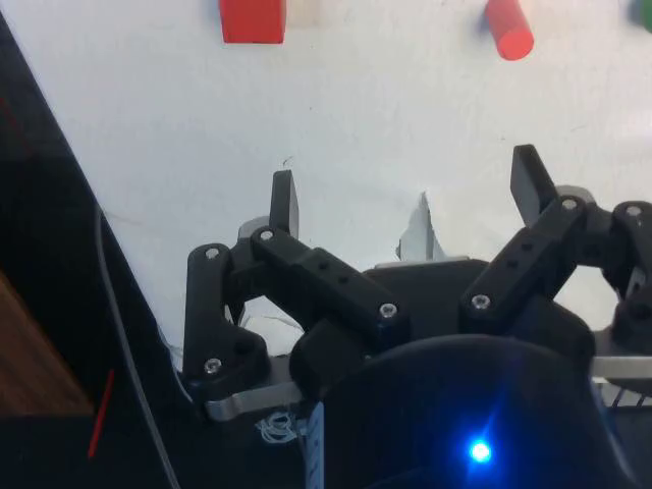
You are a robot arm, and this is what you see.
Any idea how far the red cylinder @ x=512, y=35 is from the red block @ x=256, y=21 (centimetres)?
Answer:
They're about 20.3 centimeters apart.
